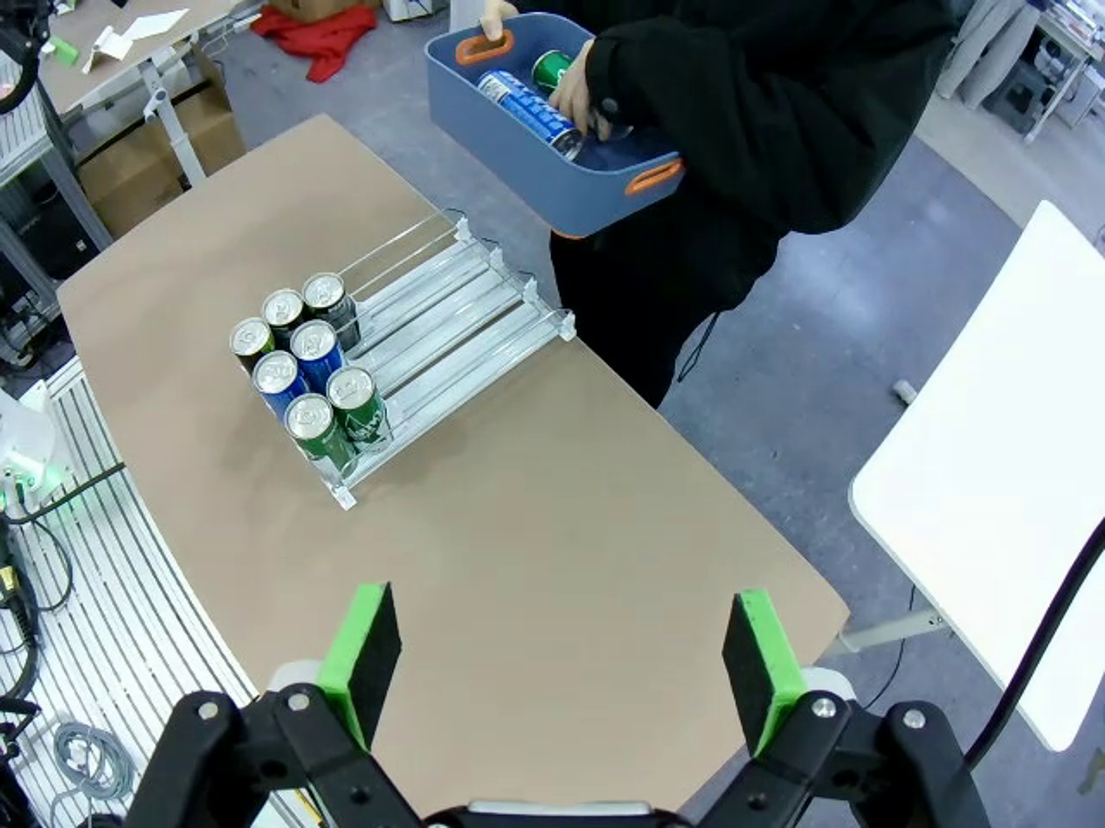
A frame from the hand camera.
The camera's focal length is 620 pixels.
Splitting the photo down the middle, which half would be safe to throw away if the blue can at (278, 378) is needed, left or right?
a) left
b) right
b
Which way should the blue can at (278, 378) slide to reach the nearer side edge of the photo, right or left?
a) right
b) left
b
